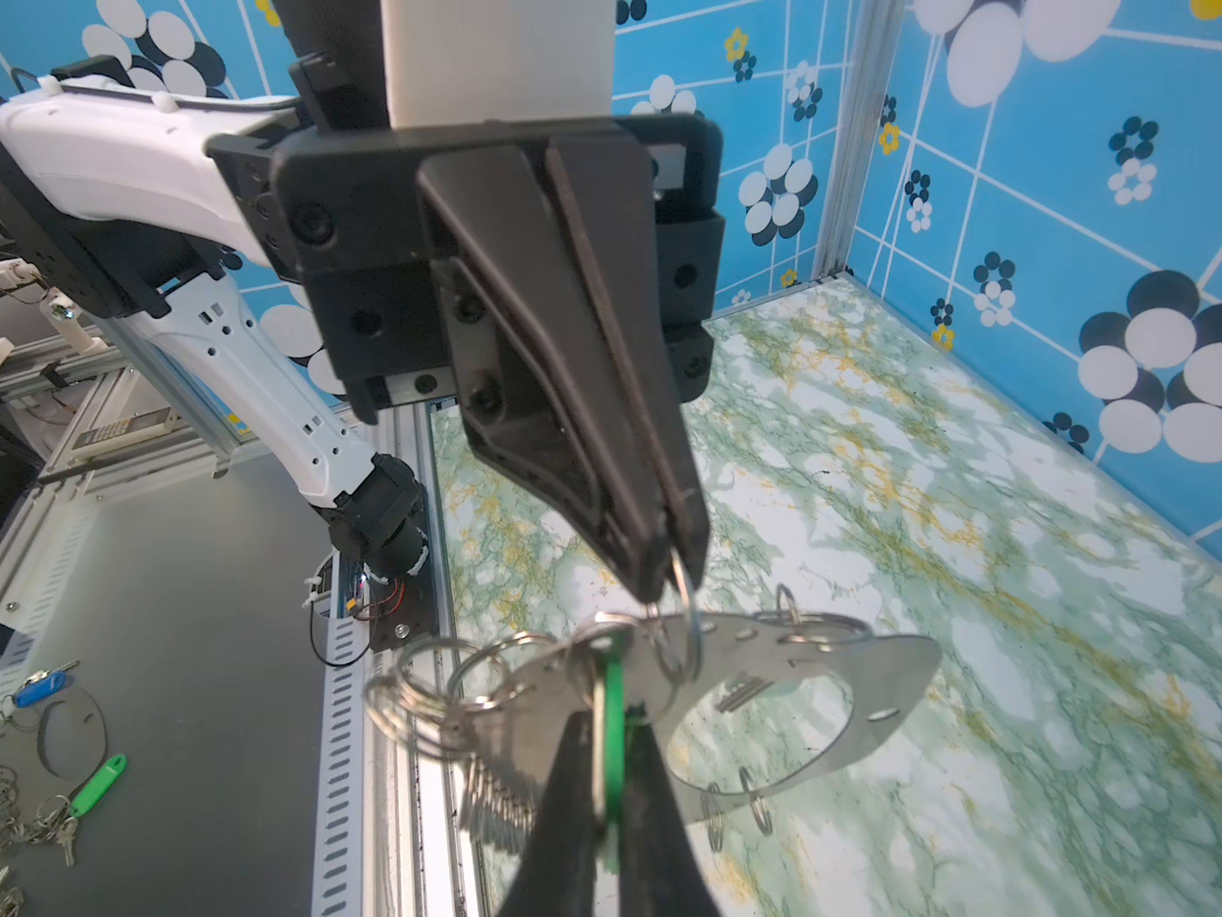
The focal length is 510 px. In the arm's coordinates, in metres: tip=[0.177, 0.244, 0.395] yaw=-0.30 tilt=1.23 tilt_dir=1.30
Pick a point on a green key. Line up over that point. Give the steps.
Green key: at (613, 697)
Where the gripper would land: (636, 905)
Gap right in the image ≈ 0.004 m
Gap up in the image ≈ 0.002 m
Image right, in the arm's axes = (cos(yaw), sin(yaw)) = (cos(-0.30), sin(-0.30)) = (0.955, -0.296)
Image up, in the arm's axes = (-sin(yaw), cos(yaw)) = (0.296, 0.955)
Move = gap right × image right + gap up × image up = 0.004 × (0.955, -0.296) + 0.002 × (0.296, 0.955) = (0.004, 0.001) m
Goal = tip + move = (0.177, 0.244) + (0.004, 0.001) = (0.181, 0.245) m
Distance to move = √(0.004² + 0.001²) = 0.004 m
Lined up before the move (within 0.02 m)? 0.004 < 0.02, so yes
